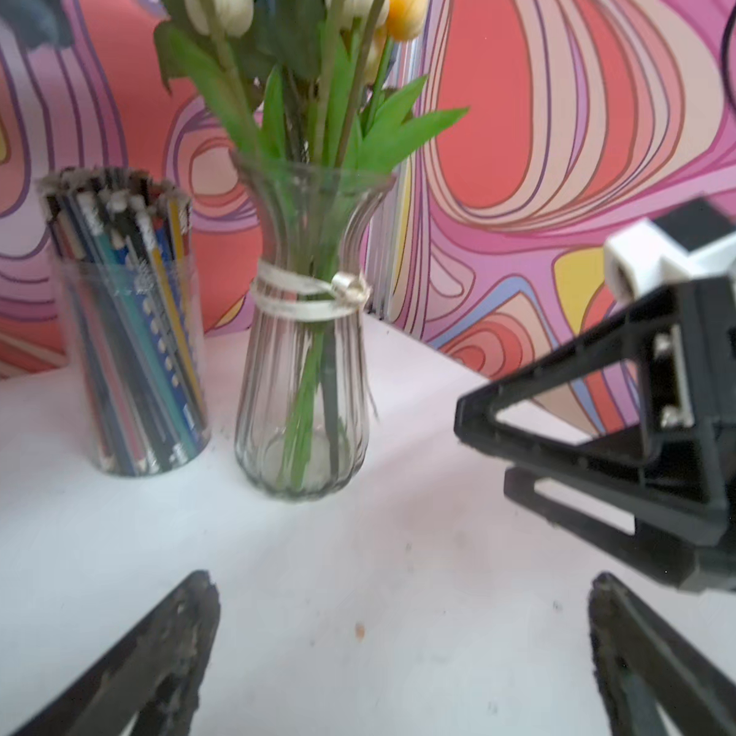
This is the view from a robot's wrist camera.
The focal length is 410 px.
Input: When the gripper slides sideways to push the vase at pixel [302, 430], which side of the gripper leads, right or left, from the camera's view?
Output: left
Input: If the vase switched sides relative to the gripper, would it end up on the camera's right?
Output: yes
